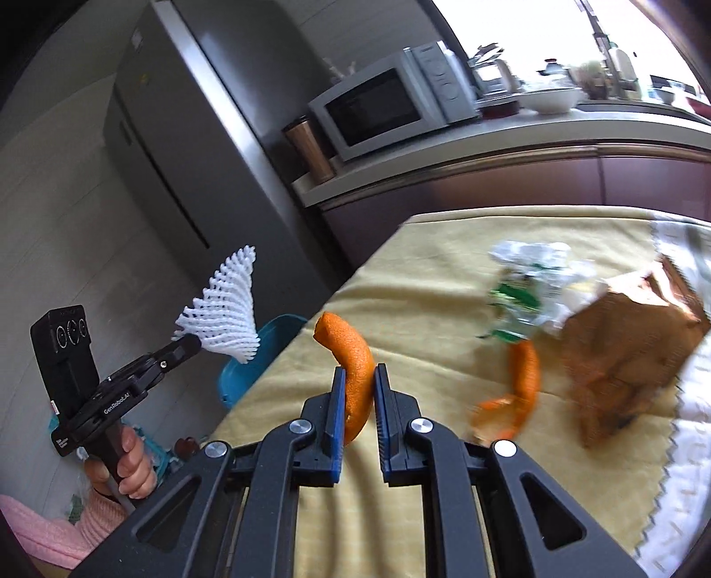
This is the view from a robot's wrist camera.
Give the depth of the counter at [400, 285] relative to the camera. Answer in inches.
about 11.7 in

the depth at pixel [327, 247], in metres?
about 0.827 m

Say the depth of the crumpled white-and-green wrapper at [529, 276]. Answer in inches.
about 6.9 in

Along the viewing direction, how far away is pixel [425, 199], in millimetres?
about 577 mm

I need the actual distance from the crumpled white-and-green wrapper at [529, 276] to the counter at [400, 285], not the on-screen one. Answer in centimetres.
about 14.6 cm

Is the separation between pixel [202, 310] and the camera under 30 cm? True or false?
true

